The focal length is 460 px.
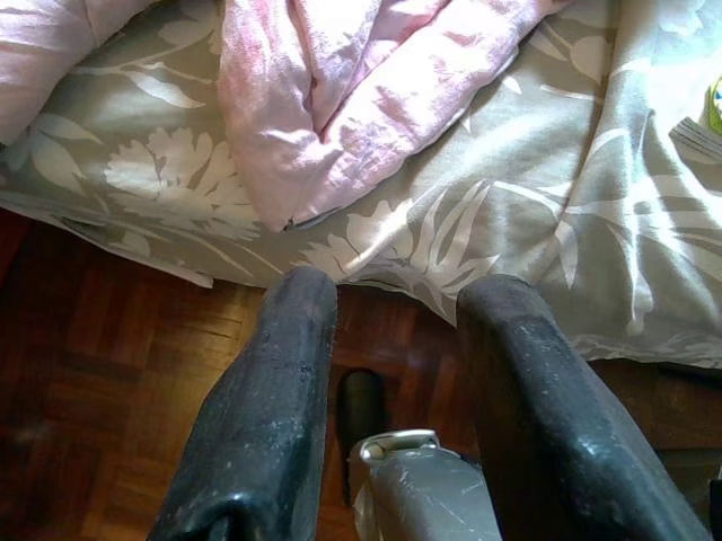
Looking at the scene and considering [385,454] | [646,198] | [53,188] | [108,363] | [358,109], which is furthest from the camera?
[108,363]

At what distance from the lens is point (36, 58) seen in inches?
9.50

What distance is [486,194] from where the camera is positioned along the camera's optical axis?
275mm

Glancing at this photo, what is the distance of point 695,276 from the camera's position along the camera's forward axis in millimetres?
286

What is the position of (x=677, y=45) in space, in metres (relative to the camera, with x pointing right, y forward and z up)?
(0.185, 0.268, 0.134)

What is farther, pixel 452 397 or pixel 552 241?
pixel 452 397

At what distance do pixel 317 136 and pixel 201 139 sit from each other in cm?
8.2

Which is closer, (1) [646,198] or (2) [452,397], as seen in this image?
(1) [646,198]

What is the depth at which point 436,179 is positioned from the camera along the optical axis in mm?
275

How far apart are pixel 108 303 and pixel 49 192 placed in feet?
1.240

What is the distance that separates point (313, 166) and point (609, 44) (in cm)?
19.5

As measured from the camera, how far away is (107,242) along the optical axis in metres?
0.455

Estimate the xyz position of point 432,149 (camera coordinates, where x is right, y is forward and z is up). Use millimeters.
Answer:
(41, 276, 74)

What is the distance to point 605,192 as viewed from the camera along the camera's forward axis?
0.875ft

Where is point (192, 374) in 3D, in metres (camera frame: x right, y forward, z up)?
(-0.249, 0.654, -0.148)

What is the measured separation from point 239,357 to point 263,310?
0.015 m

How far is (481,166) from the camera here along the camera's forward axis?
272 mm

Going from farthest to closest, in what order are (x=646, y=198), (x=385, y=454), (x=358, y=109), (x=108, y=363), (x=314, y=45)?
(x=108, y=363)
(x=385, y=454)
(x=646, y=198)
(x=358, y=109)
(x=314, y=45)

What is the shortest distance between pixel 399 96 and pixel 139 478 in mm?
645

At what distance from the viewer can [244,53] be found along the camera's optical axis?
203 mm

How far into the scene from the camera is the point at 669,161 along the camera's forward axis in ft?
0.885

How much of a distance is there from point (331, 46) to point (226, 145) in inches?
3.79

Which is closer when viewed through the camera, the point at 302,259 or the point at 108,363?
the point at 302,259
